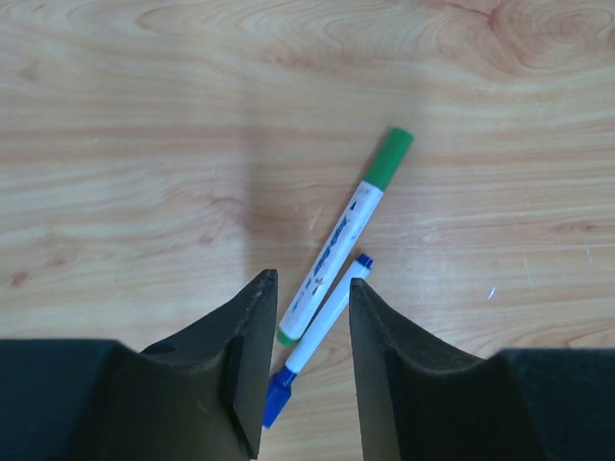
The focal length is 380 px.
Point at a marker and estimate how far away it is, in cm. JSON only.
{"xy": [357, 213], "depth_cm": 18.3}
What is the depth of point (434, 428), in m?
0.051
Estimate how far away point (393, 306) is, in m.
0.203
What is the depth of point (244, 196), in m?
0.188
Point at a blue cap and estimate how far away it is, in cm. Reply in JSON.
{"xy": [279, 391], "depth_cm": 19.5}
